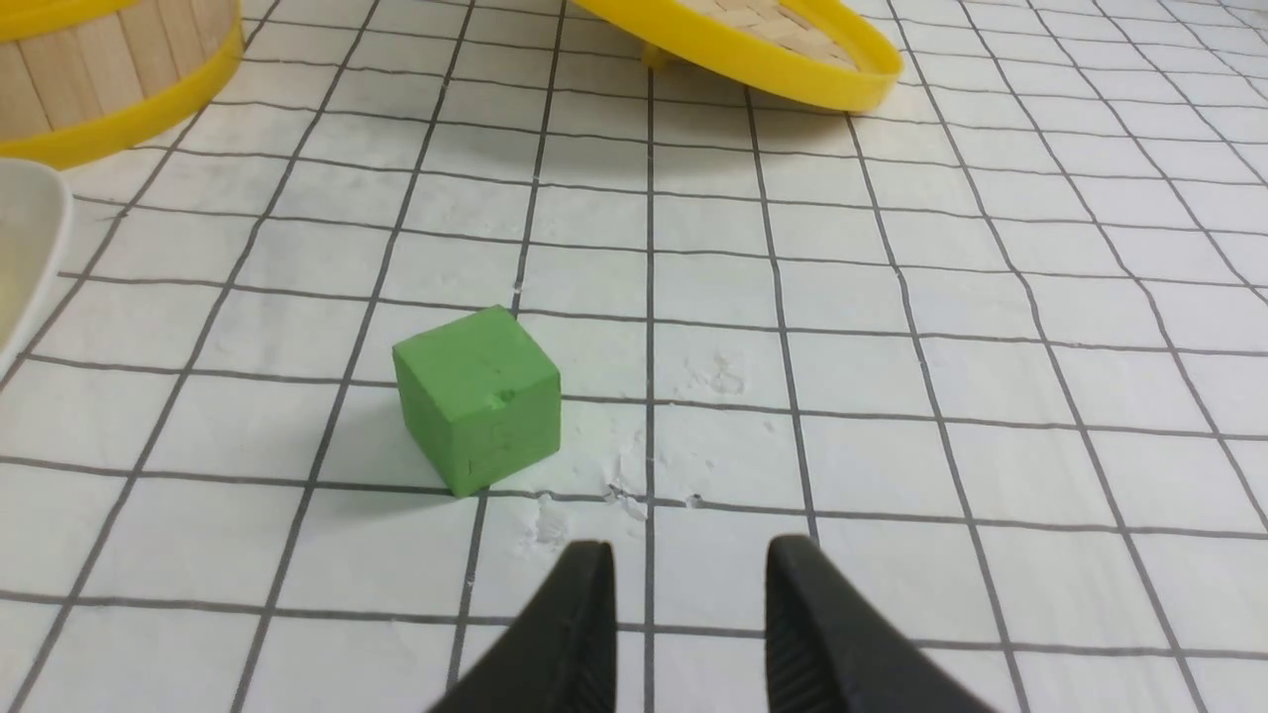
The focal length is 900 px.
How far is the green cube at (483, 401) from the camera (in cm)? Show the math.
True size ≈ 4.6 cm
Opposite edges: (447, 325), (516, 469)
Size in pixels = √((516 - 447)² + (469 - 325)²) = 160 px
Distance = focal length · true size / size in pixels = 900 · 4.6 / 160 = 25.9 cm
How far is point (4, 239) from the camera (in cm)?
29.3
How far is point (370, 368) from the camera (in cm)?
28.7
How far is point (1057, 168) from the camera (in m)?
0.416
